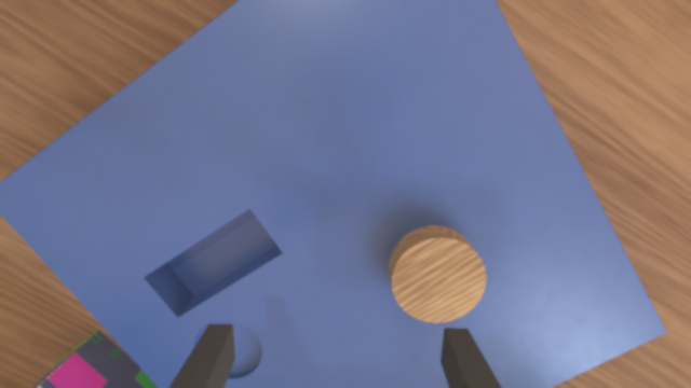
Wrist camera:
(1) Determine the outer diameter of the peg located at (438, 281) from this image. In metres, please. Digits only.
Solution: 0.035
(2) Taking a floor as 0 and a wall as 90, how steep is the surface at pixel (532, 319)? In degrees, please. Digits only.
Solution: 0
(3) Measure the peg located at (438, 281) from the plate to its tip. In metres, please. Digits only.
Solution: 0.013
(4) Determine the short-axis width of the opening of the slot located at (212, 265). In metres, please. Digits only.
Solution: 0.023
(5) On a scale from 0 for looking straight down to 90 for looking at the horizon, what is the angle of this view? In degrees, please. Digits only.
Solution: 15
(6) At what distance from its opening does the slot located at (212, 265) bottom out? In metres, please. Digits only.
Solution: 0.018
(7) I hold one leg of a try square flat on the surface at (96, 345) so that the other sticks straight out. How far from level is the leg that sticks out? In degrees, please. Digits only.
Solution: 0
